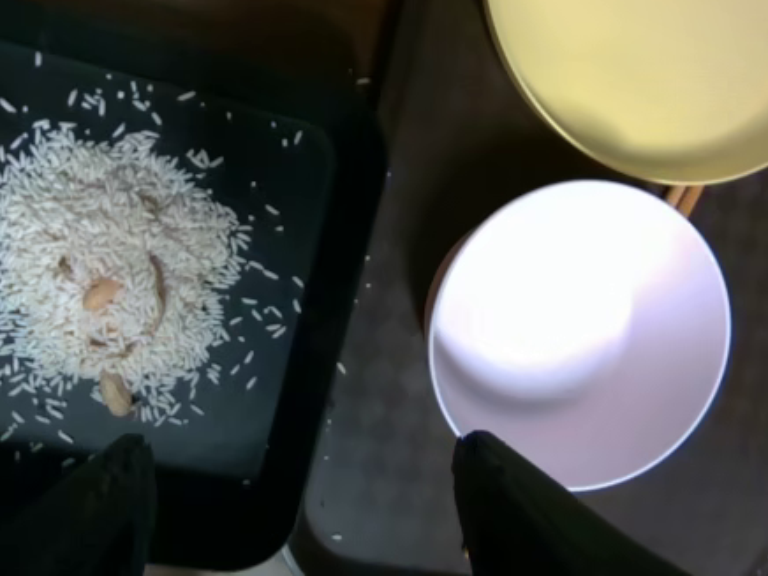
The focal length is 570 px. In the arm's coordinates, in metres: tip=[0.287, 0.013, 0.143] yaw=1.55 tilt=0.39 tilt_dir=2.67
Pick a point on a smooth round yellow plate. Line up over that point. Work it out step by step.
Smooth round yellow plate: at (677, 41)
Spot straight below the gripper: (235, 300)
Error right in the image ≈ 0.195 m
Error up in the image ≈ 0.116 m
Image right, in the arm's axes = (cos(yaw), sin(yaw)) = (cos(1.55), sin(1.55)) = (0.021, 1.000)
Image up, in the arm's axes = (-sin(yaw), cos(yaw)) = (-1.000, 0.021)
Move = error right × image right + error up × image up = 0.195 × (0.021, 1.000) + 0.116 × (-1.000, 0.021) = (-0.112, 0.197) m
Goal = tip + move = (0.287, 0.013) + (-0.112, 0.197) = (0.175, 0.210) m
Distance to move = √((-0.112)² + 0.197²) = 0.227 m
Lined up to begin with (within 0.02 m)? 0.227 ≥ 0.02, so no
